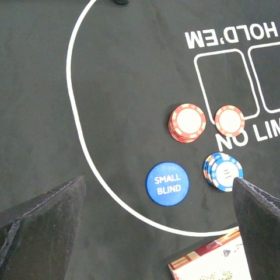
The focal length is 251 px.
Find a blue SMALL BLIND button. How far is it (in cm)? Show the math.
Position in the image: (167, 184)
Opposite edges: (167, 161), (167, 206)
Size in pixels = 206 − 161 = 45 px
Actual size ≈ 4.9 cm
Depth = focal length × actual size / size in pixels = 251 × 4.9 / 45 = 27.3 cm
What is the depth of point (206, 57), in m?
0.319
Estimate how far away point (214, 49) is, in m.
0.323
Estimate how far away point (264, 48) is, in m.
0.341
